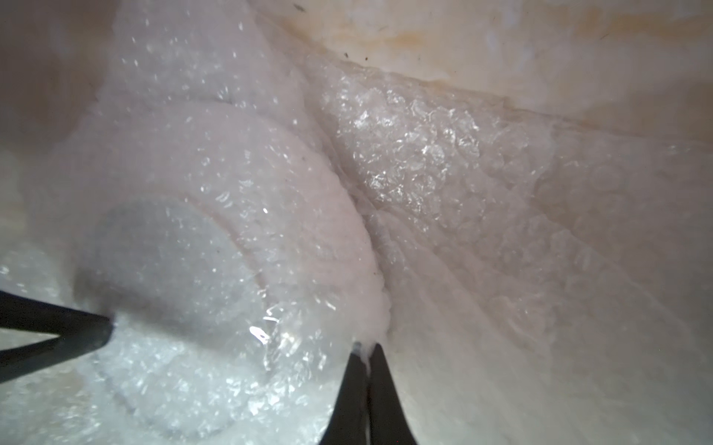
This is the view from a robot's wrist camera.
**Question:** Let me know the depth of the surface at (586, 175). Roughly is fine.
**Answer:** 11 cm

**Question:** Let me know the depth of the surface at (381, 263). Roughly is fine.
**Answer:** 13 cm

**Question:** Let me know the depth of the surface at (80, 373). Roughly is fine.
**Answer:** 14 cm

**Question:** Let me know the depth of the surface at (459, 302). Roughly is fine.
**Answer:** 13 cm

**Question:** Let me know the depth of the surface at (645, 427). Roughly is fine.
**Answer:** 12 cm

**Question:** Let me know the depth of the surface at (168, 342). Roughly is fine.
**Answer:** 12 cm

